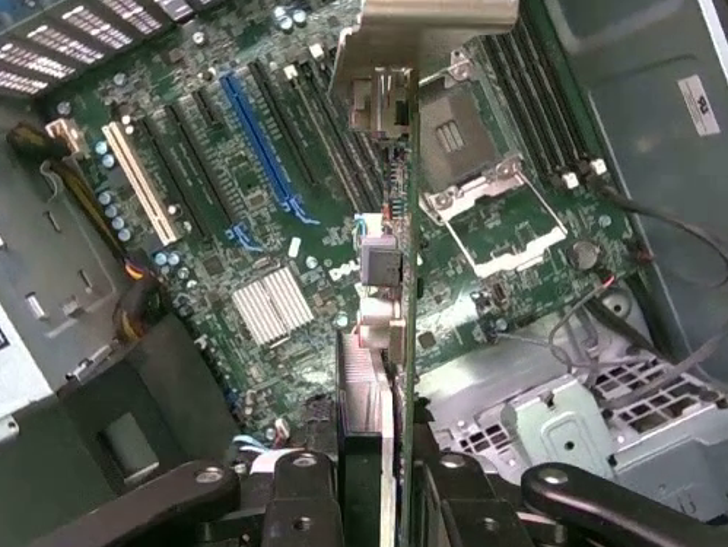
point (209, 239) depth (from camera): 0.385m
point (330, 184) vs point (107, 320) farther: Point (330, 184)
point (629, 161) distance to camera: 0.377m
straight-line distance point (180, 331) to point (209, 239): 0.066m
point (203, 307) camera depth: 0.396m
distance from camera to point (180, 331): 0.361m
